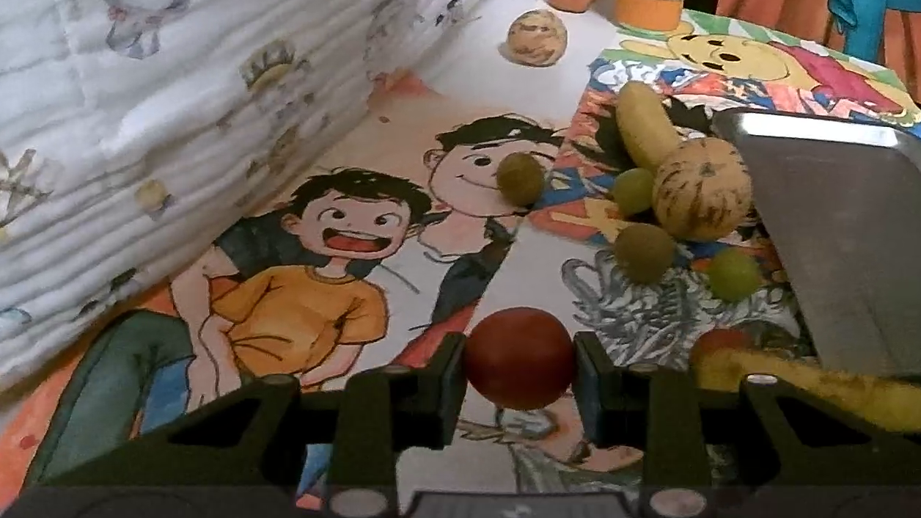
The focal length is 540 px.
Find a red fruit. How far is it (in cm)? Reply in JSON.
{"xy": [519, 355], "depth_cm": 13.6}
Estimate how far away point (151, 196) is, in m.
0.175
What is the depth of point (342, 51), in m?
0.274
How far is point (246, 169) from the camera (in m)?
0.223
